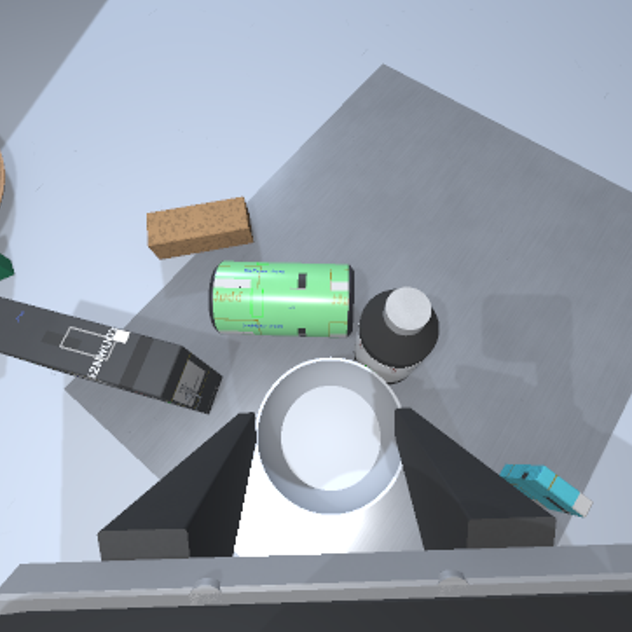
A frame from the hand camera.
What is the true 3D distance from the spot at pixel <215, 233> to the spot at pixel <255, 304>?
10.5 cm
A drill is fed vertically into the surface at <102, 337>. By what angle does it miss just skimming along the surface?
90 deg
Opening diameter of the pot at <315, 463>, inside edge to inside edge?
10.8 cm
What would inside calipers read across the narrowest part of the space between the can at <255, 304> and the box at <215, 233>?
3.8 cm
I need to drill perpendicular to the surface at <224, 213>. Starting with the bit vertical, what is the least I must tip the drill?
0 deg
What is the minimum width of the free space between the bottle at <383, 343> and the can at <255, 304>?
0.5 cm
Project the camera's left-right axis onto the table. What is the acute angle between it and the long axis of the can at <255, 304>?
2 deg
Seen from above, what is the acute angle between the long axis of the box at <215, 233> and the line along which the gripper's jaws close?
10 deg
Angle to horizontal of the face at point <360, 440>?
0 deg
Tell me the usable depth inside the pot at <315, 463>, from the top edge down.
5.1 cm
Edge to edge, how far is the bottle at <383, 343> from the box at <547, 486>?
10.8 cm
